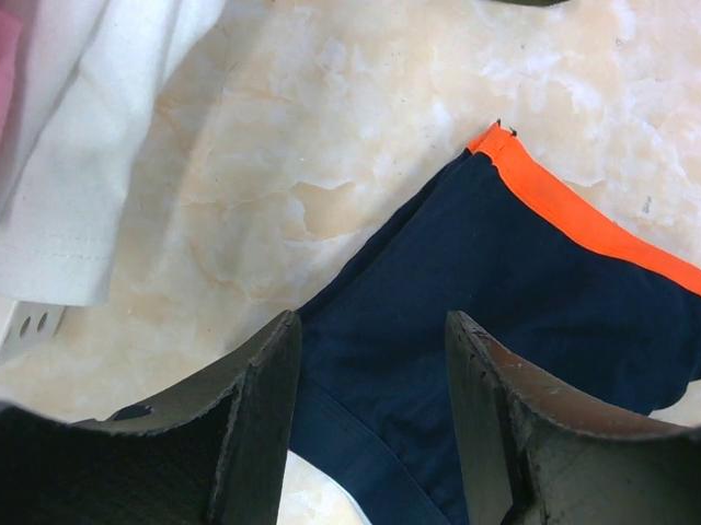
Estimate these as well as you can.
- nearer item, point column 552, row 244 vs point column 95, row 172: point column 95, row 172
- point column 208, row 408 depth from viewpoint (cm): 7.4
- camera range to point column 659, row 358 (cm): 25.1
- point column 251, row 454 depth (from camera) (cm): 9.0
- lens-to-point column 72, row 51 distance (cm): 12.6
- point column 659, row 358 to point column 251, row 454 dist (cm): 24.8
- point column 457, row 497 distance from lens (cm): 22.8
